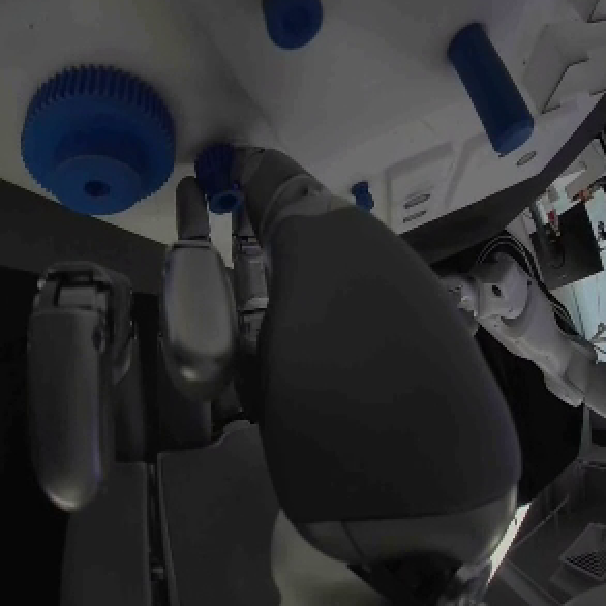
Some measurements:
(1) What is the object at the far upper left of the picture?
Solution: It is a large blue gear with teeth around its edge.
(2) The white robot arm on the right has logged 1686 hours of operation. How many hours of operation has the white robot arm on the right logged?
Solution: 1686 hours
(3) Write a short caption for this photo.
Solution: A robot hand grasps at a small blue gear on a white work surface.
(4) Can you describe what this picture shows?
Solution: A dark robotic hand reaches toward a small blue gear on a white surface, with a larger gear and other blue parts nearby and a white robot arm in the background.
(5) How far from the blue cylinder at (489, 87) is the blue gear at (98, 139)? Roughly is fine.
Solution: 5 in.
